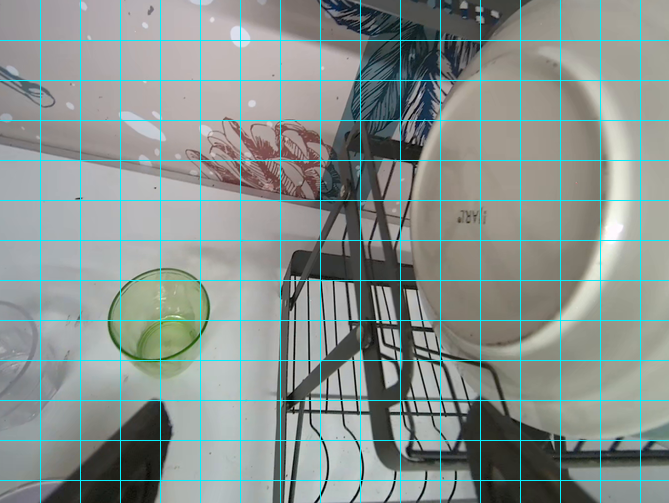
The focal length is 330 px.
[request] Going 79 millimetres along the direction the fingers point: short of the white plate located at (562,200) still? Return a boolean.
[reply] False
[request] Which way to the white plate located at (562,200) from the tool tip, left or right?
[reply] Right.
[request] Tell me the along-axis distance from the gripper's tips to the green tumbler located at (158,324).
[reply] 230 millimetres.
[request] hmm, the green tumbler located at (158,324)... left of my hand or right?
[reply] Left.
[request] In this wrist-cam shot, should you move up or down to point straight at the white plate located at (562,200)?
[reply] Up.
